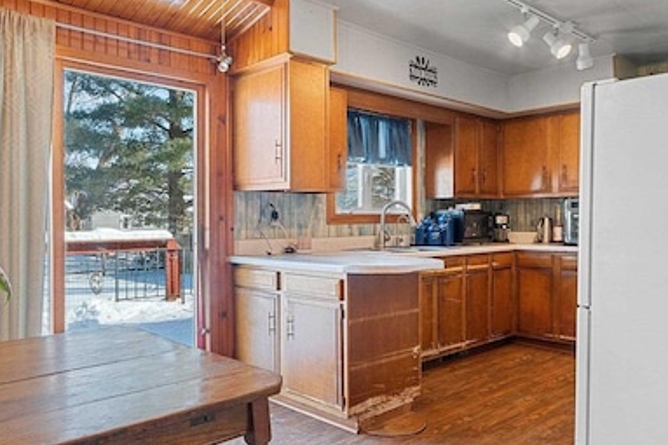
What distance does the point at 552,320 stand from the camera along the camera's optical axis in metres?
4.86

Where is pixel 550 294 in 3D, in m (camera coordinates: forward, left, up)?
(4.88, -1.88, -0.62)

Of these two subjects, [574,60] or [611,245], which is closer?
[611,245]

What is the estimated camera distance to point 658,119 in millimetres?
2321

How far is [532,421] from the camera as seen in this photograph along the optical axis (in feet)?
10.5

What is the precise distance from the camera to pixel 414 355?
135 inches

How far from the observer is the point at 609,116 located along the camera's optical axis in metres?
2.48

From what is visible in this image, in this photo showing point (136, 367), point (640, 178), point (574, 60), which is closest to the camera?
point (136, 367)

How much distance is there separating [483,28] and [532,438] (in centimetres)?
281

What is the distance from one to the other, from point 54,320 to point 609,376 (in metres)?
2.83

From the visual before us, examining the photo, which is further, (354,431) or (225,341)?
(225,341)

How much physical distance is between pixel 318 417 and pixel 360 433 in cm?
32

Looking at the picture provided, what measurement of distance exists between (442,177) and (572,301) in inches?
61.8

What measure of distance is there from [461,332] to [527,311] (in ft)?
2.82

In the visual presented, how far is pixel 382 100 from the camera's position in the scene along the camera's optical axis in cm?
461

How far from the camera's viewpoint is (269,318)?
355cm

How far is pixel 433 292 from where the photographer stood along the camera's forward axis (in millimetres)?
4282

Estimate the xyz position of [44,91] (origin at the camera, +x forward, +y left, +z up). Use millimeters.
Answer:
(2899, 1527, 691)

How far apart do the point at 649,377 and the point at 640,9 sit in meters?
2.59

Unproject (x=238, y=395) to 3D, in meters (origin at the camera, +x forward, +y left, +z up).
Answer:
(1.37, 0.23, -0.42)

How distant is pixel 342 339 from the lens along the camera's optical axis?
308 cm

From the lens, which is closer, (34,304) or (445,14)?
(34,304)

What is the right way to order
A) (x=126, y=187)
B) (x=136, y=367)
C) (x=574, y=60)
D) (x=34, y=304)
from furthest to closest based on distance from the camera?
(x=574, y=60) → (x=126, y=187) → (x=34, y=304) → (x=136, y=367)
